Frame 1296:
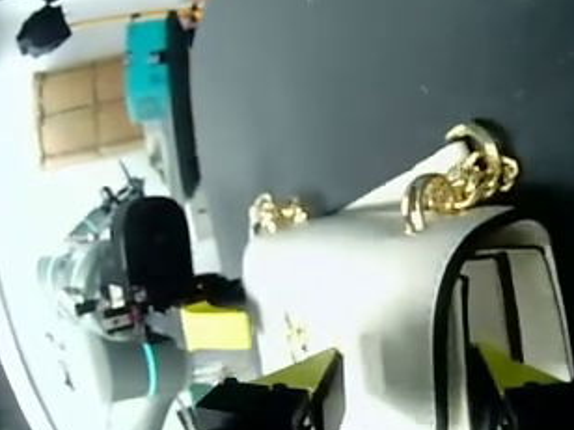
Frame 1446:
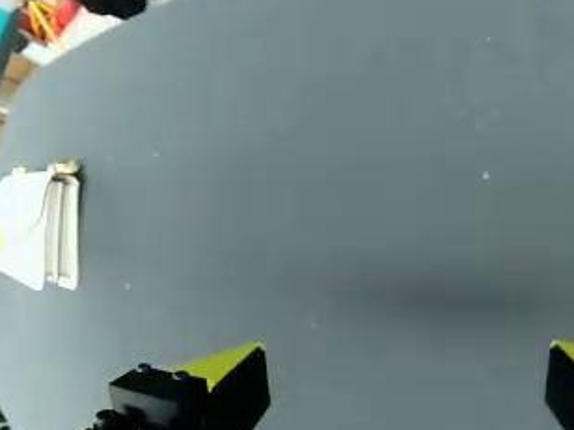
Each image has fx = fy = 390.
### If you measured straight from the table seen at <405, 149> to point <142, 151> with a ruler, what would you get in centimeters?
27.3 cm

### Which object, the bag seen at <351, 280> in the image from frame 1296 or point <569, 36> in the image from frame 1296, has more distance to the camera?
the bag seen at <351, 280> in the image from frame 1296

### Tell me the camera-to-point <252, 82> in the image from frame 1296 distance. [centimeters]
34.9 cm

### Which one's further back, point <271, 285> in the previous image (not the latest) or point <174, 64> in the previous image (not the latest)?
point <174, 64> in the previous image (not the latest)

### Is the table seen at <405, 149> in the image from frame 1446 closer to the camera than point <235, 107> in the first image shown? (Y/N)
Y

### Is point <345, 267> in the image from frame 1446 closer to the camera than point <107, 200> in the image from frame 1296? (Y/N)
Y

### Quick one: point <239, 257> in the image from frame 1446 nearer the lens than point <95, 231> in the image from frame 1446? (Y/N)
Y

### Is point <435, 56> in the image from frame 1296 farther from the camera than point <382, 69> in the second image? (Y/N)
N

